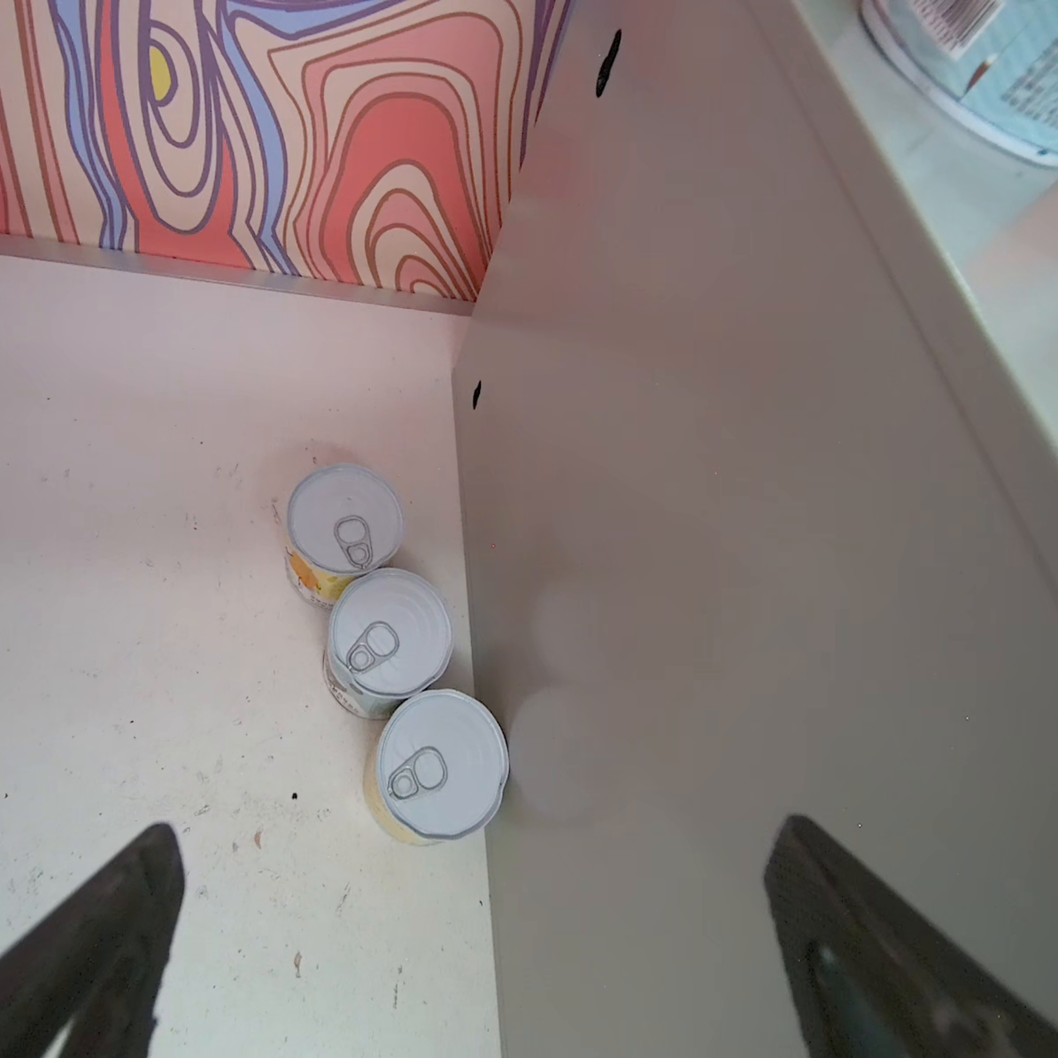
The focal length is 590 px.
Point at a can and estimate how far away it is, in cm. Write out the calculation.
Position in the image: (345, 521)
Edge pixels: (300, 482), (369, 571)
Size in the image = sqrt((369 - 300)^2 + (571 - 482)^2) = 113 px
True size ≈ 7.1 cm
Depth = focal length * true size / size in the image = 590 * 7.1 / 113 = 37.1 cm
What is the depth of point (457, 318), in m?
0.57
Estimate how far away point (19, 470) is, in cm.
39.9
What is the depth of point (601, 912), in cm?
23.3
